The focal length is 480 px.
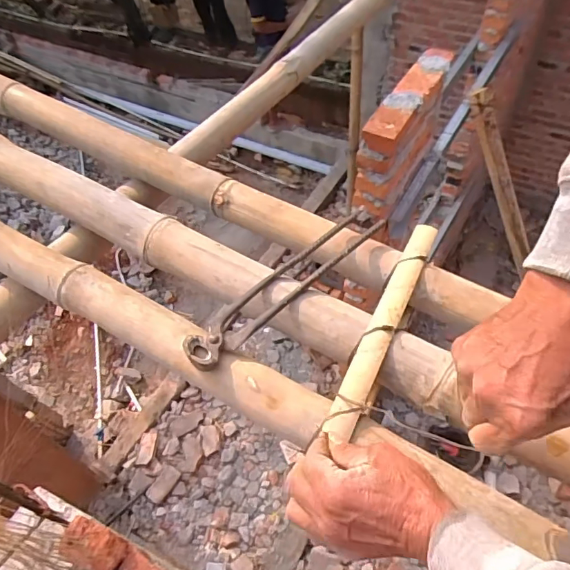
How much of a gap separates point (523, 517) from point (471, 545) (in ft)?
0.541

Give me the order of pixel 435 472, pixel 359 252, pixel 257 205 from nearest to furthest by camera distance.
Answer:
pixel 435 472
pixel 359 252
pixel 257 205

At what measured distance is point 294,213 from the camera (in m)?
0.711

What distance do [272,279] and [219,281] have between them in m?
0.073

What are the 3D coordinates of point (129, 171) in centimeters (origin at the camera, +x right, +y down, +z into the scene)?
(-26.9, -19.6, 82.8)

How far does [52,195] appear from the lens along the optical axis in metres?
0.739

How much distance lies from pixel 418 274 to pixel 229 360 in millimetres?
265

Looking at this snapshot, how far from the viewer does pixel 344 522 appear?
37.4 cm

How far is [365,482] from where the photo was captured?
38.3cm

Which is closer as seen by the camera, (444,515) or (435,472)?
(444,515)

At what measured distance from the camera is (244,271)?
0.616m

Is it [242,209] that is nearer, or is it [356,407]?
[356,407]

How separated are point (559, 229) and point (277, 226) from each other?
426mm

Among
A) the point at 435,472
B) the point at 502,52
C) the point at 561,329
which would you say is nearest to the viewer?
the point at 561,329

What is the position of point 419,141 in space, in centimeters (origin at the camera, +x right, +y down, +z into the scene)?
(39.9, -42.6, 141.6)

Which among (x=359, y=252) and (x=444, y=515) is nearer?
(x=444, y=515)

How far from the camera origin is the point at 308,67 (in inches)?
46.19

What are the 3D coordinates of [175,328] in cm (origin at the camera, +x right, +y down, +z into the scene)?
(-13.3, 5.3, 58.2)

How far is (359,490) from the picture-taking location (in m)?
0.379

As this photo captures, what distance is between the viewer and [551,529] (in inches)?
17.70

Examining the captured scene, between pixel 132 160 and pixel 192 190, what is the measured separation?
0.128 meters

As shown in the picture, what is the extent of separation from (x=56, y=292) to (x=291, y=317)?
0.315 meters

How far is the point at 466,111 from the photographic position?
1.719 metres
